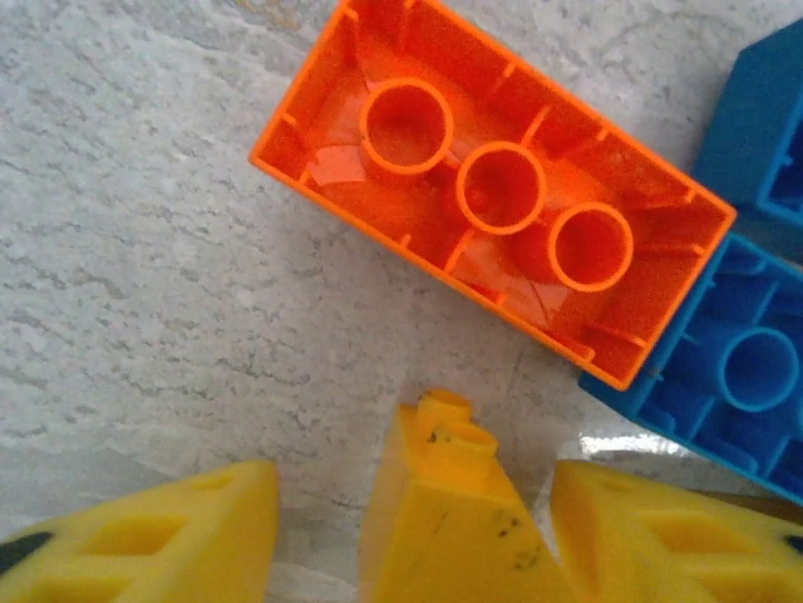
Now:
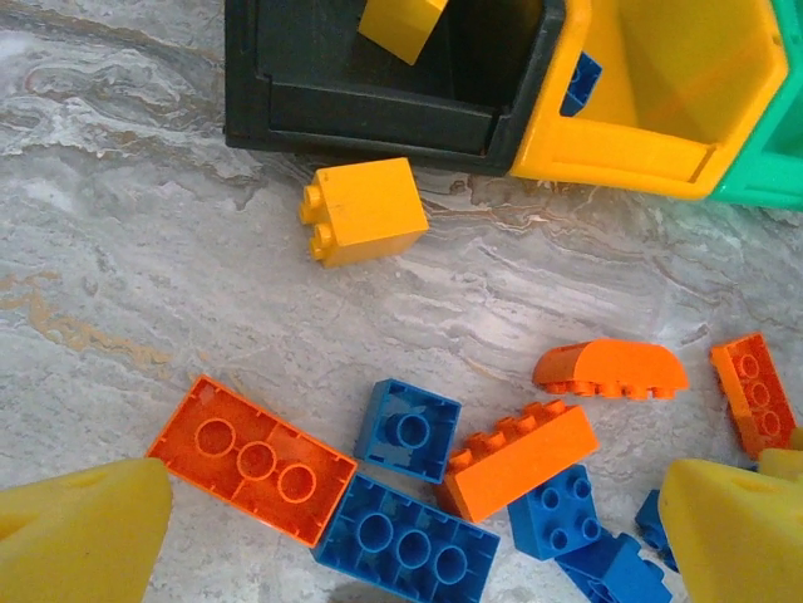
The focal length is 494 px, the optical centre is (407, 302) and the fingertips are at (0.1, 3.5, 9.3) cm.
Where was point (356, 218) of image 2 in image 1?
out of view
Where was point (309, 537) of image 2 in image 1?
[615, 367]
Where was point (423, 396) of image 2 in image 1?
out of view
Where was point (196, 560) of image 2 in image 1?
[368, 387]
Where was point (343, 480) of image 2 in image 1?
[699, 248]
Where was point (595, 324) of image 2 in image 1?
out of view
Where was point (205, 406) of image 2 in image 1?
[385, 44]
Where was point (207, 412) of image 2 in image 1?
[390, 62]
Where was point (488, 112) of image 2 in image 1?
out of view
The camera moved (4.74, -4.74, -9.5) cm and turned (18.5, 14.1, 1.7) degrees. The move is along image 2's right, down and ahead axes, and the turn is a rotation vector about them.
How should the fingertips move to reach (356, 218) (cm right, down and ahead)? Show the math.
Match in image 1: out of view, so can't triangulate
Depth by eye ≈ 18.8 cm
Right of the camera = (x - centre x) * depth / focal length = (356 - 407) * 18.8 / 494 = -1.9 cm
Down from the camera = (y - centre y) * depth / focal length = (218 - 302) * 18.8 / 494 = -3.2 cm
From the fingertips = (right, down, depth) - fingertips = (-1.9, -3.2, 18.8) - (0.1, 3.5, 9.3) = (-2.0, -6.7, 9.5) cm
Between the fingers? no
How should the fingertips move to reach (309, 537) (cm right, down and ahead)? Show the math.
Match in image 1: (615, 367)
Lens distortion: small
Without the rotation = (615, 367) rotated by (-18.5, -14.1, -1.7) degrees = (499, 527)
Shift in x = 499 - 309 = 190 px
Pixels from centre = 499 - 407 = 92 px
Depth = (focal length * move right - pixels from centre * move ahead) / shift = (494 * 4.74 - 92 * (-9.5)) / 190 = (2341.56 - (-874)) / 190 = 3215.56 / 190 = 16.9 cm
Right of the camera = (x - centre x) * depth / focal length = (309 - 407) * 16.9 / 494 = -3.4 cm
Down from the camera = (y - centre y) * depth / focal length = (537 - 302) * 16.9 / 494 = 8.0 cm
From the fingertips = (right, down, depth) - fingertips = (-3.4, 8.0, 16.9) - (0.1, 3.5, 9.3) = (-3.5, 4.5, 7.6) cm
Between the fingers? no
